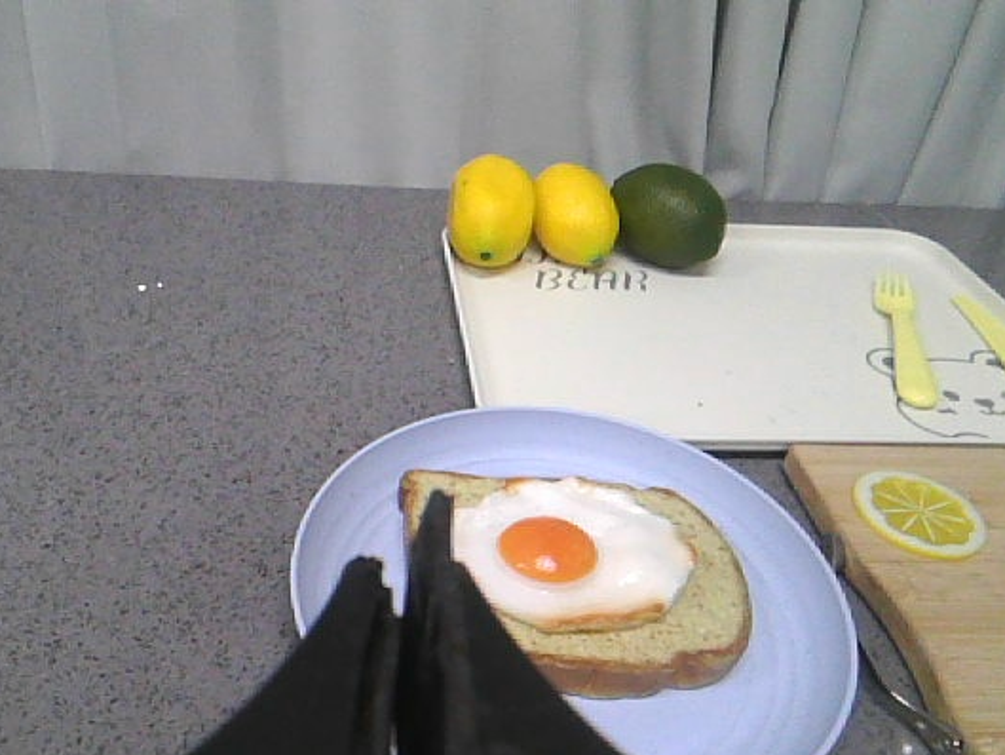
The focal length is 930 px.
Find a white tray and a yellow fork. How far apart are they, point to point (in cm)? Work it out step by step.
White tray: at (753, 350), depth ≈ 58.7 cm
Yellow fork: at (893, 293), depth ≈ 64.5 cm
Offset across the image ≈ 12.4 cm
Depth offset = 64.5 − 58.7 = 5.8 cm
Distance = √(offset across the image² + depth offset²) = √(12.4² + 5.8²) = 13.7 cm
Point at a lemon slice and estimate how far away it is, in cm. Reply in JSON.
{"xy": [910, 508], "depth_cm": 44.6}
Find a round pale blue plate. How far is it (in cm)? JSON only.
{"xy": [732, 742], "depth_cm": 35.5}
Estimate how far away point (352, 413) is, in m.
0.513
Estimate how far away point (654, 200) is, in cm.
63.9
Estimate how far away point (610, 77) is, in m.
0.725
